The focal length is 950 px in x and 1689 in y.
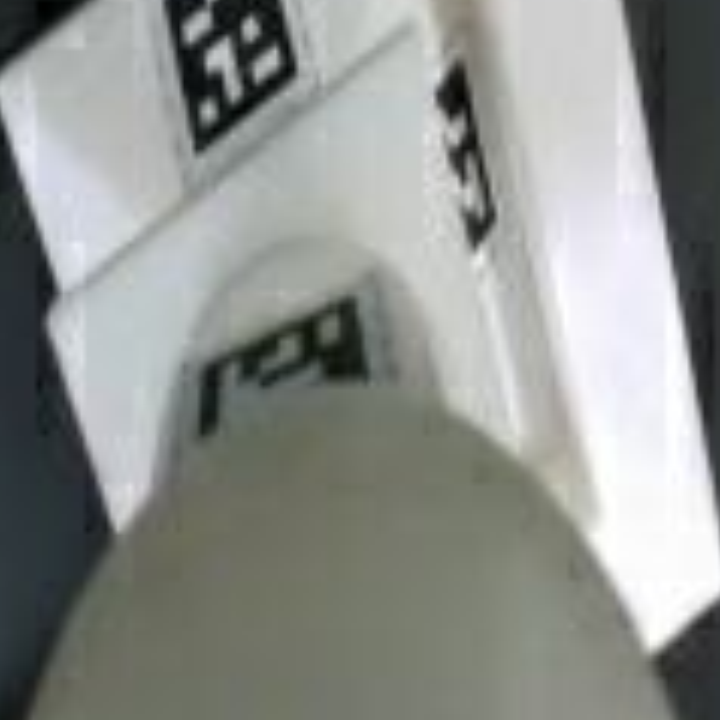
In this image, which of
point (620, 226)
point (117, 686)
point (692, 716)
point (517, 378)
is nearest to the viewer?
point (117, 686)

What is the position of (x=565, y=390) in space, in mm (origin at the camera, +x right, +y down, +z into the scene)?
(41, 3, 190)

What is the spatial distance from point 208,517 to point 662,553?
0.134m

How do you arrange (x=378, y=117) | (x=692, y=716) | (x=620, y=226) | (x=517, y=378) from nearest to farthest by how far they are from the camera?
(x=378, y=117), (x=620, y=226), (x=517, y=378), (x=692, y=716)

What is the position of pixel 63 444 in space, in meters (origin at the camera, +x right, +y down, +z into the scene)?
(-0.063, 0.010, 0.202)

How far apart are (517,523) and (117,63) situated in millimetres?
121

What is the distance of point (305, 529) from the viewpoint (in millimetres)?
71

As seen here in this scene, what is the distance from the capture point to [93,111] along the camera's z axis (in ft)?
0.569

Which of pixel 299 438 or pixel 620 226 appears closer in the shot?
pixel 299 438

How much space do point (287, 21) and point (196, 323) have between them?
1.91 inches

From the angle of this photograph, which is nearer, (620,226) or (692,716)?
(620,226)

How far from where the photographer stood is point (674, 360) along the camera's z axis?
18.0 cm

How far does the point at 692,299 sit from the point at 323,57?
0.303 feet

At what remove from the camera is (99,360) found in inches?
5.22

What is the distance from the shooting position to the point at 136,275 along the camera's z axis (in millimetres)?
131

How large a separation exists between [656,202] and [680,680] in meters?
0.083

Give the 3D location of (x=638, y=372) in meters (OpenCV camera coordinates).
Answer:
(0.052, 0.001, 0.179)

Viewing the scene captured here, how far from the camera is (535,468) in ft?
0.660

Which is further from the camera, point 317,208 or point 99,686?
point 317,208

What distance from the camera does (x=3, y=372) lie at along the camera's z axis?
19.7 centimetres

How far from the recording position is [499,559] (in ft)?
0.235

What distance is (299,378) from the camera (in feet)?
0.371

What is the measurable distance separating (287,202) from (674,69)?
0.341 feet
